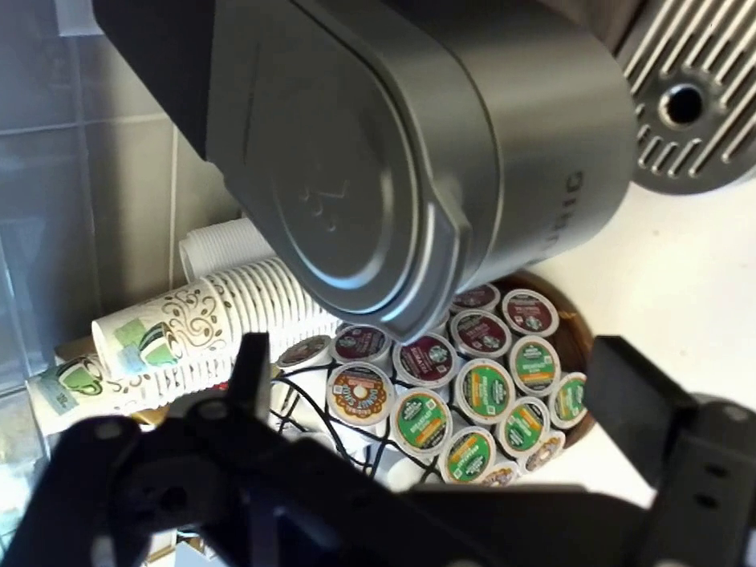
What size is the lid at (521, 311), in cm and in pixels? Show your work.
True size ≈ 5.2 cm
Opposite edges: (501, 309), (558, 315)
Apparent size = √((558 - 501)² + (315 - 309)²) = 57 px
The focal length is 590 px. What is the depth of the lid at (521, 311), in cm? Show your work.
Depth = focal length · true size / apparent size = 590 · 5.2 / 57 = 53.8 cm
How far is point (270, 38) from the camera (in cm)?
23.9
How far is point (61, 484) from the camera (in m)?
0.093
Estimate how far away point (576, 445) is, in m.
0.576
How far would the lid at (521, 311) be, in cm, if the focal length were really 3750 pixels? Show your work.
Depth = focal length · true size / apparent size = 3750 · 5.2 / 57 = 342.1 cm
